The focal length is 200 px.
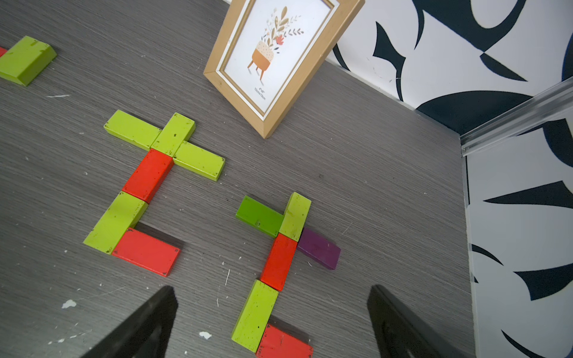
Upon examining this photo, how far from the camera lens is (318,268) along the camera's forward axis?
0.879 ft

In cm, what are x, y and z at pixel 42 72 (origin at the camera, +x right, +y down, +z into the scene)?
(-32.2, -13.9, 27.6)

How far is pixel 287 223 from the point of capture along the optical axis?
26.6cm

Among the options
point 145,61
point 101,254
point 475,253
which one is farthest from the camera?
point 475,253

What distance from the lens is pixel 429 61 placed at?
392 mm

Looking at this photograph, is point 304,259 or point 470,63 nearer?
point 304,259

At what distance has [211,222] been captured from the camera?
0.26 metres

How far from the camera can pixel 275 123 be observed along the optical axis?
28.5 cm

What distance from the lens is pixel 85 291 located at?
8.16 inches

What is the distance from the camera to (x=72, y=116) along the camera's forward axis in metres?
0.27

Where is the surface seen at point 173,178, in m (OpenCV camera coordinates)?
(-0.135, -0.002, 0.264)

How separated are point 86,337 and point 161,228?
0.363ft

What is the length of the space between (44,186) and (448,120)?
719 millimetres

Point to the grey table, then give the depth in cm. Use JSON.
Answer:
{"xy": [387, 186], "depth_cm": 35.0}

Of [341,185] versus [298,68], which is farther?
[341,185]

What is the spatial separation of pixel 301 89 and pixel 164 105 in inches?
8.09

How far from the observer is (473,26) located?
333 mm

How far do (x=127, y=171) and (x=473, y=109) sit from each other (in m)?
0.65
